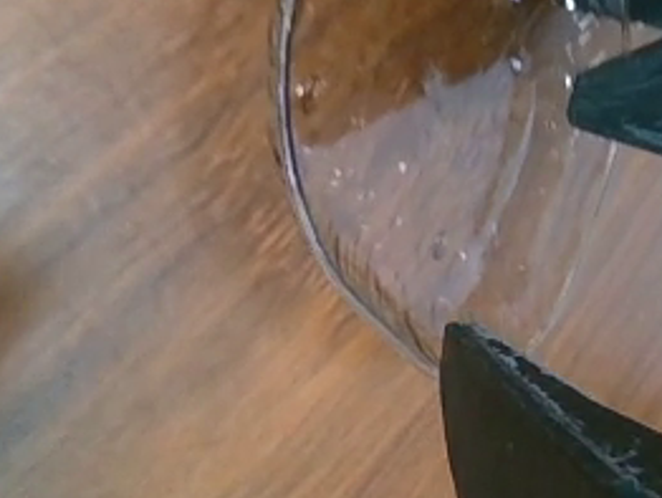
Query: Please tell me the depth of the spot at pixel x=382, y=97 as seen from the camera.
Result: About 243 mm.
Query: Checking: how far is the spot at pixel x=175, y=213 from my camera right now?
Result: About 195 mm.
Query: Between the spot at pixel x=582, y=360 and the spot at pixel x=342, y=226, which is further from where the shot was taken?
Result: The spot at pixel x=582, y=360.
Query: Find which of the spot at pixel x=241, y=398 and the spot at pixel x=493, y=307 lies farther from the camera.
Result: The spot at pixel x=493, y=307.
